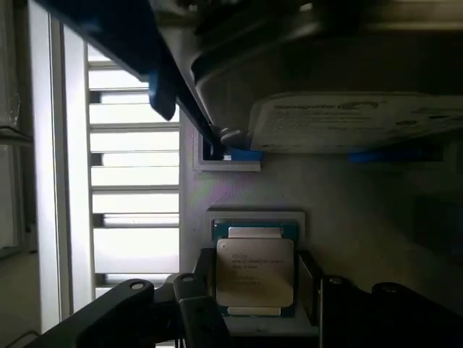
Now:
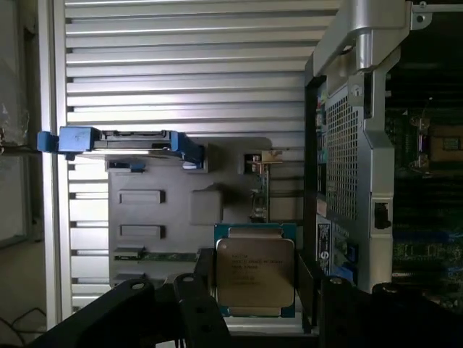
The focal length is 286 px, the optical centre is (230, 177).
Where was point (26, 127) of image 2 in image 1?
[16, 114]
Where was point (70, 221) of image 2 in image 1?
[95, 273]
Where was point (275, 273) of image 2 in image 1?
moved
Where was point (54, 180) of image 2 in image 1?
[60, 187]
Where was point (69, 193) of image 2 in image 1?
[92, 213]
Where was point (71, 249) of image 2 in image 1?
hidden
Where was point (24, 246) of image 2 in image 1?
[15, 258]
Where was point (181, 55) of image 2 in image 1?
out of view
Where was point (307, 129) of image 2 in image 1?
out of view
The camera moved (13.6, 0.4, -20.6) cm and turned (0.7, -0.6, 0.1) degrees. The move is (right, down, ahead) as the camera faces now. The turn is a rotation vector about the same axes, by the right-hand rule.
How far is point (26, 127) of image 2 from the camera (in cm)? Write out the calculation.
In image 1: (16, 114)
Lens distortion: small
Without the rotation = (16, 114) rotated by (-0.7, 0.6, -0.1) degrees = (21, 118)
Disparity in y = 118 − 127 = -9 px, too small to triangulate
Depth by eye ≈ 113.1 cm
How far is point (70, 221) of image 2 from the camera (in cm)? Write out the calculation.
In image 1: (95, 273)
Lens distortion: small
Without the rotation = (95, 273) rotated by (-0.7, 0.6, -0.1) degrees = (98, 277)
Disparity in y = 277 − 221 = 56 px
Pixels from centre = 277 − 177 = 100 px
Depth = (focal length × move down − pixels from centre × move ahead) / disparity = (286 × 0.4 − 100 × (-20.6)) / 56 = (114.4 − (-2060)) / 56 = 2174.4 / 56 = 38.8 cm
